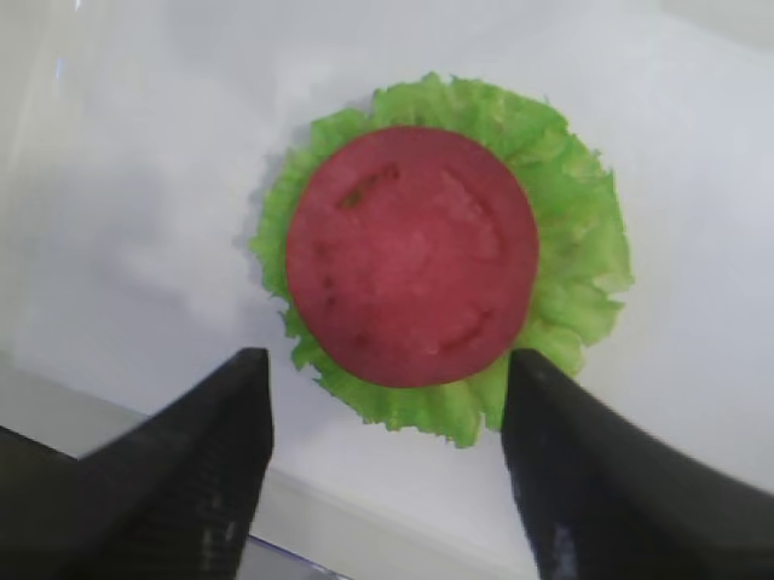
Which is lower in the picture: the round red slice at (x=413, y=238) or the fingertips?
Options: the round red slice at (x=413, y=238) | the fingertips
the fingertips
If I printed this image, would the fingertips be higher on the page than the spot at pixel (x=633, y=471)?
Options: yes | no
yes
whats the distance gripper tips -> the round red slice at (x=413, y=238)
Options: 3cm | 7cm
7cm
